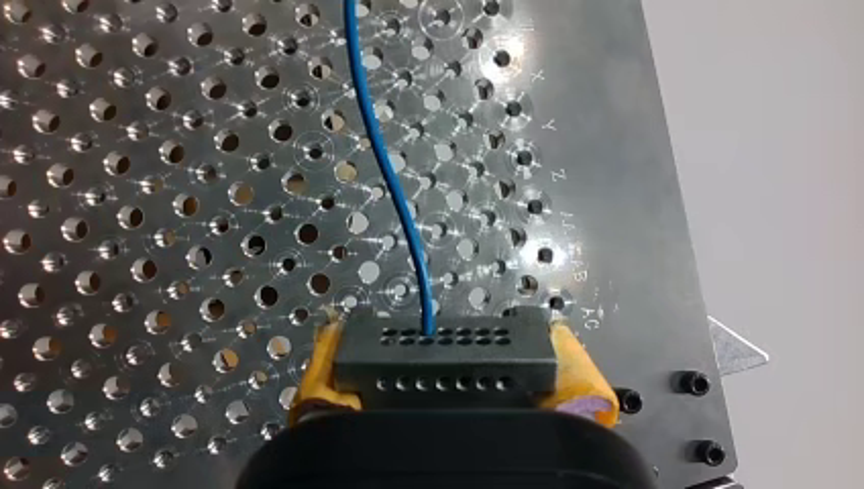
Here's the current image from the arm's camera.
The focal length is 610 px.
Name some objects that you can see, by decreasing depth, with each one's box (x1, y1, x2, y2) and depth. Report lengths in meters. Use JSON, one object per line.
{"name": "black screw", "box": [695, 440, 725, 467], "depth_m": 0.256}
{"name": "black screw", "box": [679, 371, 711, 397], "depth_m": 0.254}
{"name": "black screw", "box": [615, 389, 644, 414], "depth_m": 0.251}

